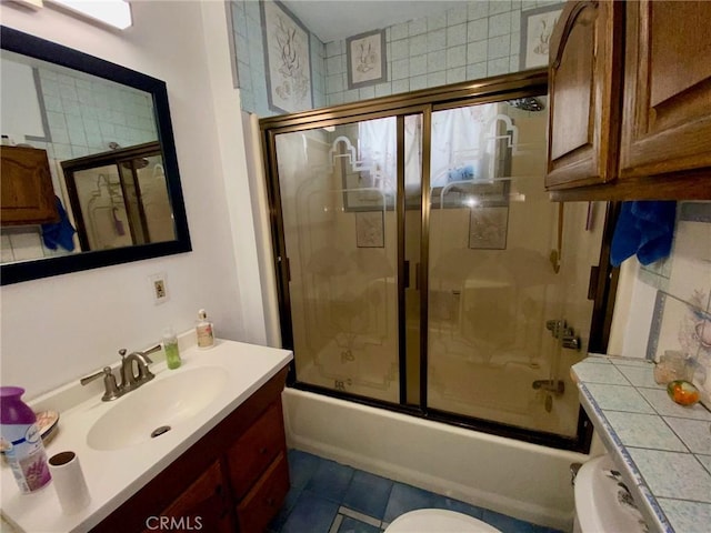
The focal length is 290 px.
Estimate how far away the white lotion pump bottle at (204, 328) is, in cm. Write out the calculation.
Edge pixels: (201, 308), (206, 347)
Actual size ≈ 17.8 cm
Size in the image = √((206 − 201)² + (347 − 308)²) = 39 px
Distance = focal length × actual size ÷ size in the image = 290 × 17.8 ÷ 39 = 132.4 cm
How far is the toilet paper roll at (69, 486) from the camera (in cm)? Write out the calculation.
Edge pixels: (59, 452), (78, 512)
Actual size ≈ 12.8 cm
Size in the image = √((78 − 59)² + (512 − 452)²) = 63 px
Distance = focal length × actual size ÷ size in the image = 290 × 12.8 ÷ 63 = 58.9 cm
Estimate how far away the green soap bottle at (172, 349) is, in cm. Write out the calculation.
Edge pixels: (167, 330), (176, 369)
Actual size ≈ 16.0 cm
Size in the image = √((176 − 167)² + (369 − 330)²) = 40 px
Distance = focal length × actual size ÷ size in the image = 290 × 16.0 ÷ 40 = 116.0 cm
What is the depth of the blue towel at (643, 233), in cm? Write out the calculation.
Edge pixels: (613, 233), (674, 233)
Actual size ≈ 18.5 cm
Size in the image = 674 − 613 = 61 px
Distance = focal length × actual size ÷ size in the image = 290 × 18.5 ÷ 61 = 88.0 cm
